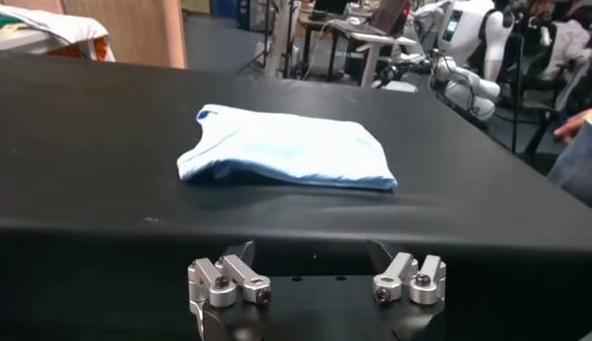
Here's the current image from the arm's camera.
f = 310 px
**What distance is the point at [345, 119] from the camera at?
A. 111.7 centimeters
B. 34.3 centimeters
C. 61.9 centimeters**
C

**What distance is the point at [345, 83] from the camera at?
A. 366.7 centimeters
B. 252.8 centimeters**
A

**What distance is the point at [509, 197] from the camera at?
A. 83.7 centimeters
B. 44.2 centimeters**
B

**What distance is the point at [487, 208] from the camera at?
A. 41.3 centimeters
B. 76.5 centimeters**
A

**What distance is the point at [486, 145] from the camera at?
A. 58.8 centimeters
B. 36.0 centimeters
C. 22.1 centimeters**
A

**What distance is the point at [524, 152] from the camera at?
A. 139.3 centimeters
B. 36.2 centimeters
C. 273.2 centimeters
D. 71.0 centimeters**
A

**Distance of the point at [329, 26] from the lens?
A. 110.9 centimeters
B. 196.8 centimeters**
B

